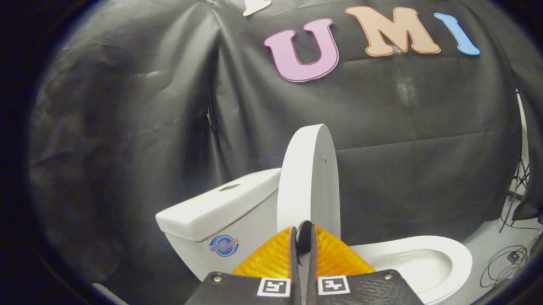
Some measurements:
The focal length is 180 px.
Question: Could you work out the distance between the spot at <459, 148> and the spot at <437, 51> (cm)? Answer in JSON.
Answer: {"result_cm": 49.8}

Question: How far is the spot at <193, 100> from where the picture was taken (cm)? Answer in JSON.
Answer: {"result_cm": 66.9}

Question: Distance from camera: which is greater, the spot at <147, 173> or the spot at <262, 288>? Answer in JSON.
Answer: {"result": "spot at <147, 173>"}

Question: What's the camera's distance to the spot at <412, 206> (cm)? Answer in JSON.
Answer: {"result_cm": 59.1}

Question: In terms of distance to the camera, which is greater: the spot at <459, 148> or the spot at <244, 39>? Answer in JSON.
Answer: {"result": "spot at <244, 39>"}

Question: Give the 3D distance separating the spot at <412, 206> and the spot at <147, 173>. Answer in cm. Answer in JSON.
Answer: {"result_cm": 104.7}

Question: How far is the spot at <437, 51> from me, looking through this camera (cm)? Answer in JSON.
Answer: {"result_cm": 41.8}

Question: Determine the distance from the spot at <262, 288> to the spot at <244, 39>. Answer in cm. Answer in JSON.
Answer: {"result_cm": 107.5}

